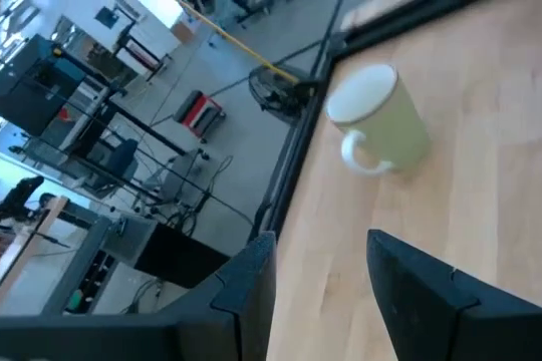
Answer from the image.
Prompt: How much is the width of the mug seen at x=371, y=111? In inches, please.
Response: About 3.6 inches

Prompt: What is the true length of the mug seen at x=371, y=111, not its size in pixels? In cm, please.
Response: About 13.2 centimeters

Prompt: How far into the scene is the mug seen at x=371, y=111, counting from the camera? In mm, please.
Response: About 348 millimeters

